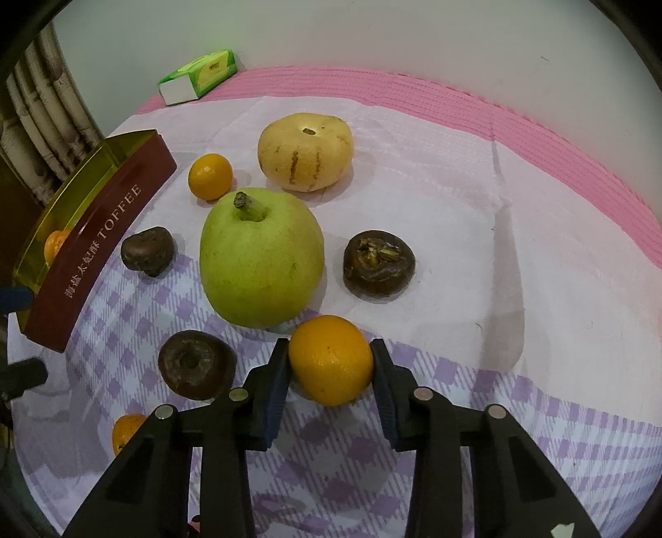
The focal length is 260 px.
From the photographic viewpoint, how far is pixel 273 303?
98mm

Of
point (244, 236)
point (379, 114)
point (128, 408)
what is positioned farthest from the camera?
point (379, 114)

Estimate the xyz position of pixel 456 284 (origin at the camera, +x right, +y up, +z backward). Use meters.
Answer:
(0.076, -0.002, -0.139)

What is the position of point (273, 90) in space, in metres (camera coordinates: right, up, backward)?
(-0.080, 0.273, -0.283)

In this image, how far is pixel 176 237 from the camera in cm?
16.9

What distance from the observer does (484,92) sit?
0.251 metres

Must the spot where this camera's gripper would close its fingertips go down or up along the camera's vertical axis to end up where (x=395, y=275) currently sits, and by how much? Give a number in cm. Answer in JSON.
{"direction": "up", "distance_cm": 4.0}

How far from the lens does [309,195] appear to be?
0.176 m

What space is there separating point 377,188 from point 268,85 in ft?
0.961

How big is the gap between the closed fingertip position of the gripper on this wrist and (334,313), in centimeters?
2.1

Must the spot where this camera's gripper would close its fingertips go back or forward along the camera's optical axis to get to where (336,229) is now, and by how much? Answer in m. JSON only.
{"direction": "forward", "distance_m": 0.032}

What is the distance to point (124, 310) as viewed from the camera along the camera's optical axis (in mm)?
144

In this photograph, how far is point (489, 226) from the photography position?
15.5 centimetres

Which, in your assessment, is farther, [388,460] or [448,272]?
[448,272]

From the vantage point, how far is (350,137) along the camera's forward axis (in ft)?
0.501

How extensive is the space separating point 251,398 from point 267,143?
14.2 centimetres

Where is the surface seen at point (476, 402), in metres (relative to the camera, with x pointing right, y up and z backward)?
(0.077, -0.063, -0.107)

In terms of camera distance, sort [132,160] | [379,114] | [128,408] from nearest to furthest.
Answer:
[128,408] → [132,160] → [379,114]

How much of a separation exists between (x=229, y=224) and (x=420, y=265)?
10.9 cm

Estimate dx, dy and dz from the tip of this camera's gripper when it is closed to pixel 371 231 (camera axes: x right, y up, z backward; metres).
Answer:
(0.022, 0.064, -0.006)

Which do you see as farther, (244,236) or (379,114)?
(379,114)

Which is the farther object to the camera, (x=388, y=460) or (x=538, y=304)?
(x=538, y=304)

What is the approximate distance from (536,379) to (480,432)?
2.90 inches

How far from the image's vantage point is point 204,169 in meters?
0.158

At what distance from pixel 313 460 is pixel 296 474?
1.2 centimetres

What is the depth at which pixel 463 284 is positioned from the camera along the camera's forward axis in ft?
0.456

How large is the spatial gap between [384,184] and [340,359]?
136 millimetres
